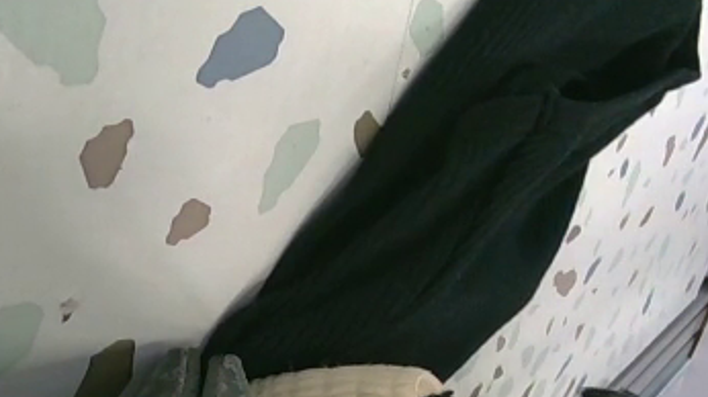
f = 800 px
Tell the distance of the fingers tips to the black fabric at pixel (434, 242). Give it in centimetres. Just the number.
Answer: 6.1
